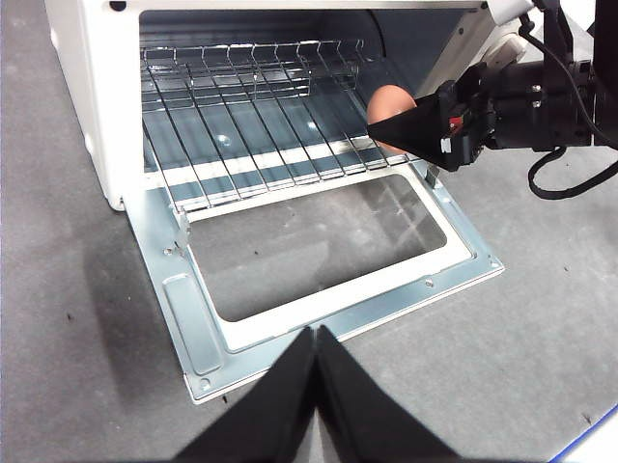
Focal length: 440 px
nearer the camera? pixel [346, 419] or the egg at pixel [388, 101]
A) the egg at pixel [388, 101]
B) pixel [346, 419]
B)
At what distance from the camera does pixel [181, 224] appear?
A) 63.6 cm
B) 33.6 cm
B)
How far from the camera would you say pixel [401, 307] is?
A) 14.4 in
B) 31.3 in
A)
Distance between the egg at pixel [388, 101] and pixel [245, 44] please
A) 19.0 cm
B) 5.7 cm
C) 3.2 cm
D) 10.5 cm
A)
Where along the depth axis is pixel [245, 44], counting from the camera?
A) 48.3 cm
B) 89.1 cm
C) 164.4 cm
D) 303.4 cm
A)
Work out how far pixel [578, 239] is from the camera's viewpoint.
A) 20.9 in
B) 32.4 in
A)
